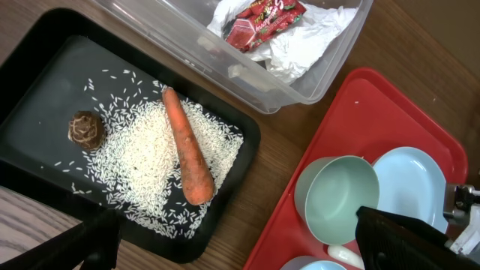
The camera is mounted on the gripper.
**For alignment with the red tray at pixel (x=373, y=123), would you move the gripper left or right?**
right

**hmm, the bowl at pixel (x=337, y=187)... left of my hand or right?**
right

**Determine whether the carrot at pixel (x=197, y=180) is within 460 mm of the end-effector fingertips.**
yes

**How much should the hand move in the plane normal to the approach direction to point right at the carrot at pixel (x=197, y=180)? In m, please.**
left by 0.049 and down by 0.096

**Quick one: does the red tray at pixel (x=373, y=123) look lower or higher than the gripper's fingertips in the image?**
higher

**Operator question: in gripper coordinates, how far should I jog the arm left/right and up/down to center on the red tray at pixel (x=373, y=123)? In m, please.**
right by 0.220 and down by 0.085

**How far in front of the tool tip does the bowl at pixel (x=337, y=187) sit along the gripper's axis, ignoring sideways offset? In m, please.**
0.226

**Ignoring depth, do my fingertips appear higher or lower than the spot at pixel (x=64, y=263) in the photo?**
higher

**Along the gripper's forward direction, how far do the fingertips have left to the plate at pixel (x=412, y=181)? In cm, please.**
26.5

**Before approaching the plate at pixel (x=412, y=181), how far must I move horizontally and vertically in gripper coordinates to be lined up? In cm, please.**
right by 29.4 and down by 17.8

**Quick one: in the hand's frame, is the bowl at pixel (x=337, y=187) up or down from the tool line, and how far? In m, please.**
down by 0.161

